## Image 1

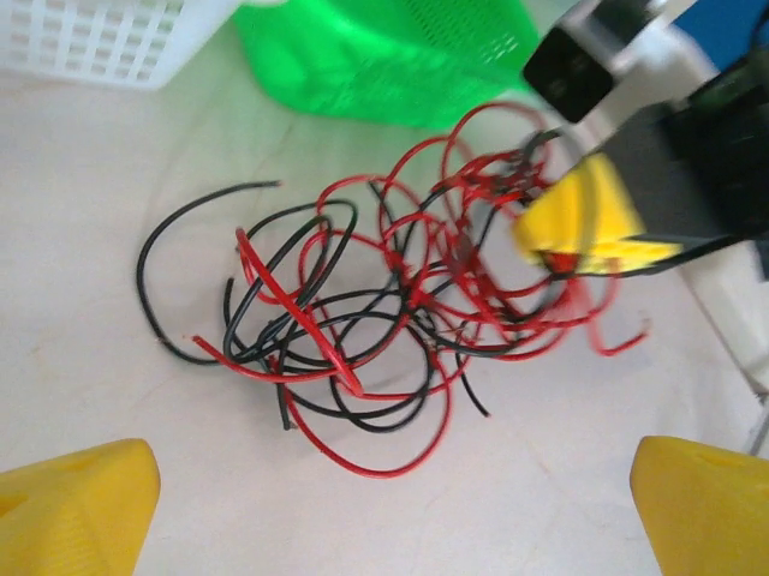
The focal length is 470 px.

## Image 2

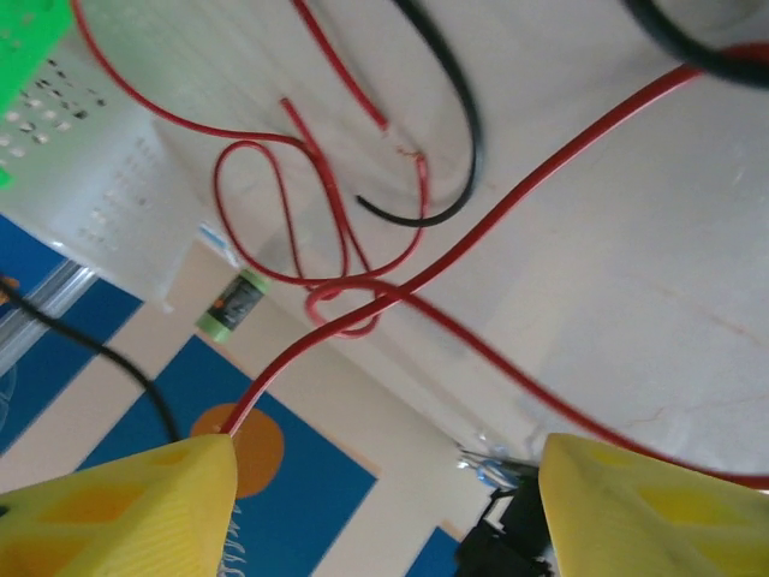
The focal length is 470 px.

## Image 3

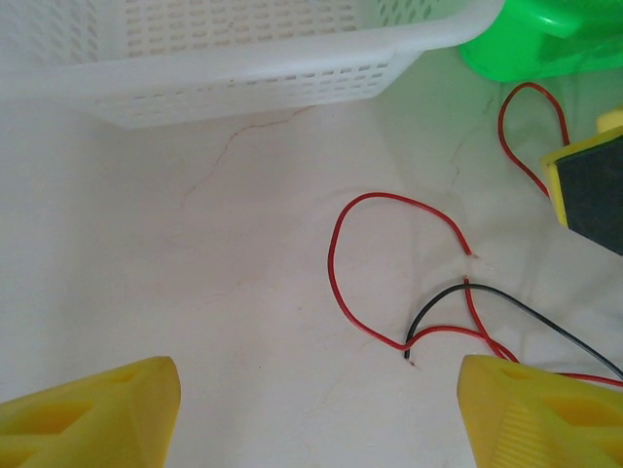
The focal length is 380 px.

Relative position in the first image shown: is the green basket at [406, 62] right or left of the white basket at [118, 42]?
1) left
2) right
2) right
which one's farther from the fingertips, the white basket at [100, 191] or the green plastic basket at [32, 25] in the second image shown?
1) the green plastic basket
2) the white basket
2) the white basket
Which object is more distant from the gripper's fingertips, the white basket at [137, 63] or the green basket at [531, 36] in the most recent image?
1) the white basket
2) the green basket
2) the green basket
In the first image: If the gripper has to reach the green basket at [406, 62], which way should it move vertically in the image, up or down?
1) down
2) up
2) up
